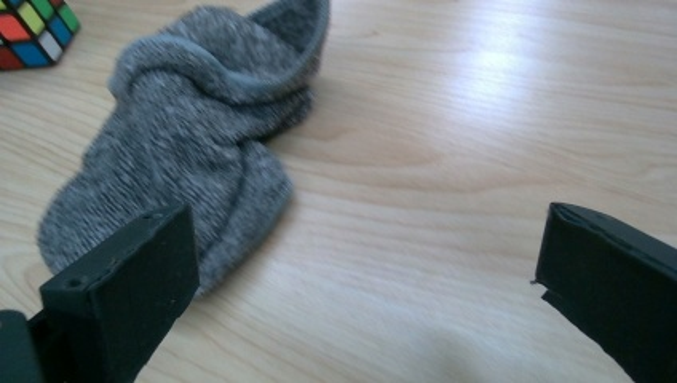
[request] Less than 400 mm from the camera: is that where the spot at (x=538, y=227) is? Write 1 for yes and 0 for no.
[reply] 1
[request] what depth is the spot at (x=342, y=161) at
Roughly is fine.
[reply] 182 mm
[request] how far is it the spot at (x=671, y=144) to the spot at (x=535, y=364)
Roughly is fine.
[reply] 143 mm
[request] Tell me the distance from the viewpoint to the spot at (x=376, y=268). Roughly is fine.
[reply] 148 mm
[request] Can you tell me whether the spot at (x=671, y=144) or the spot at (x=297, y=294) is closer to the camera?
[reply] the spot at (x=297, y=294)
